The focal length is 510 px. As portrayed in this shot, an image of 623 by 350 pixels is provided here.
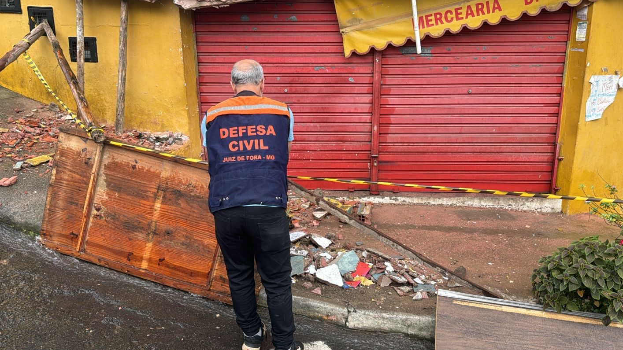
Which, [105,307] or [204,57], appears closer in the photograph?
[105,307]

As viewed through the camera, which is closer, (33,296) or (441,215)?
(33,296)

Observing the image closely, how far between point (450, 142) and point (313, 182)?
2.00 m

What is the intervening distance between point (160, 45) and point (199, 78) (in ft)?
2.17

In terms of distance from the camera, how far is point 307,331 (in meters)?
3.98

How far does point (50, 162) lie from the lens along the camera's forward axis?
20.0ft

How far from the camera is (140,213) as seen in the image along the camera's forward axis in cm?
438

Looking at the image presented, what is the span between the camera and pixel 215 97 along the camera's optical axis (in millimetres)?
6997

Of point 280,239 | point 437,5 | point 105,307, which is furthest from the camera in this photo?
point 437,5

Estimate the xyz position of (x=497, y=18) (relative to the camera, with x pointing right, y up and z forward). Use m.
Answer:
(2.29, 1.93, 6.23)

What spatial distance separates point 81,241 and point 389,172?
4.11 m

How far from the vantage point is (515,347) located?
11.5ft

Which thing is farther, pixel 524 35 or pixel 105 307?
pixel 524 35

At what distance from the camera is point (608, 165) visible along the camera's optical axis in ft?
22.4

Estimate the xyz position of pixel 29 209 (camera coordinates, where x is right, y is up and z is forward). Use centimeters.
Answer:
(-296, -36, 534)

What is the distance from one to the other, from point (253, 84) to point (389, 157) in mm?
4031

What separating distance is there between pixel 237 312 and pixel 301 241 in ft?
5.67

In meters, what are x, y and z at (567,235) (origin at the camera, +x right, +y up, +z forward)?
(3.21, -0.76, 6.29)

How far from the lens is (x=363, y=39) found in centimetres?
644

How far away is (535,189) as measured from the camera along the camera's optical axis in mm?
7087

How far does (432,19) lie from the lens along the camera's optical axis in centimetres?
630

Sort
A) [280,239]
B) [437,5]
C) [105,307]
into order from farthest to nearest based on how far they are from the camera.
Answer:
[437,5], [105,307], [280,239]

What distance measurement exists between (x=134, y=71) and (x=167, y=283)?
3572 mm
